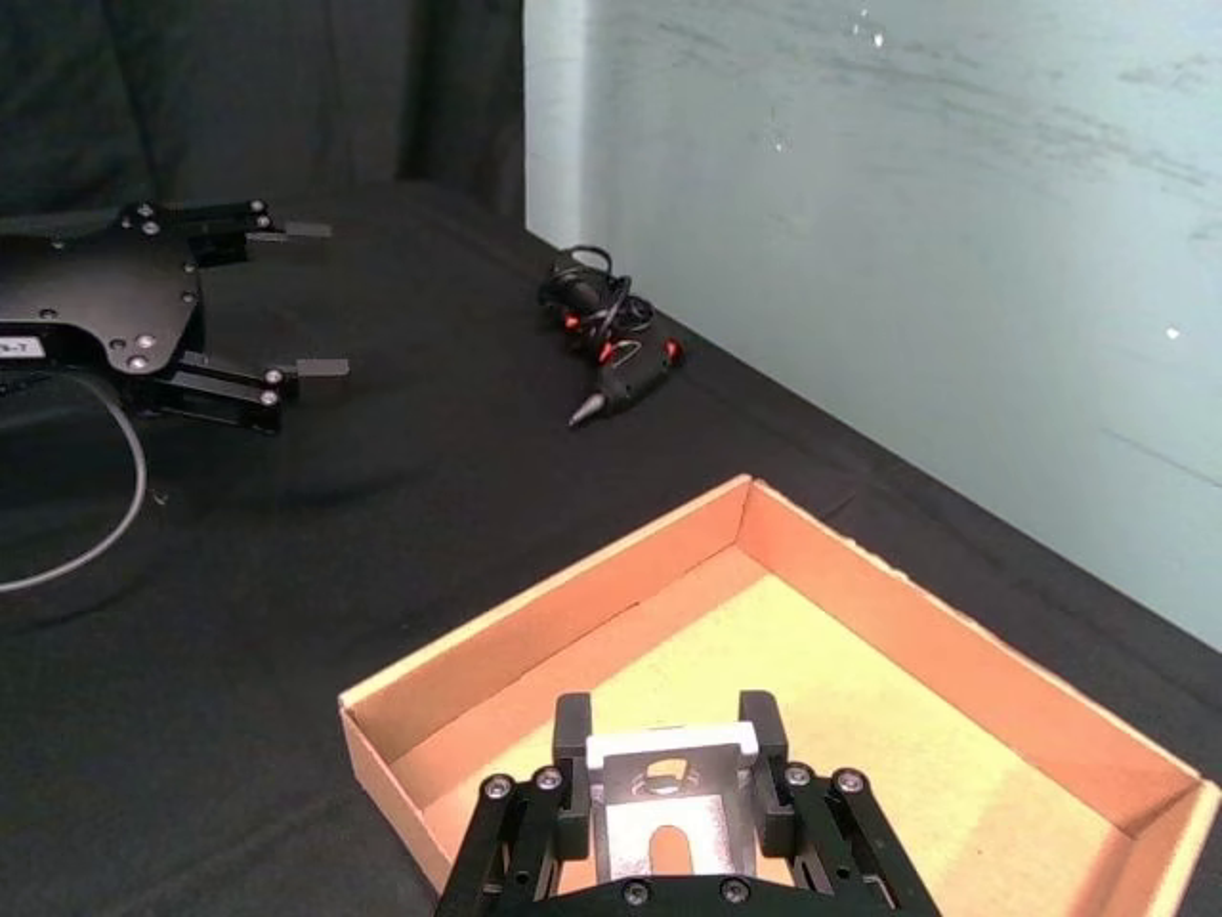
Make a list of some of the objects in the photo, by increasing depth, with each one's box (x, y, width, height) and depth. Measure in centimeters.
open cardboard box: [340, 478, 880, 439]; 27.4 cm
black soldering iron: [538, 246, 147, 182]; 46.7 cm

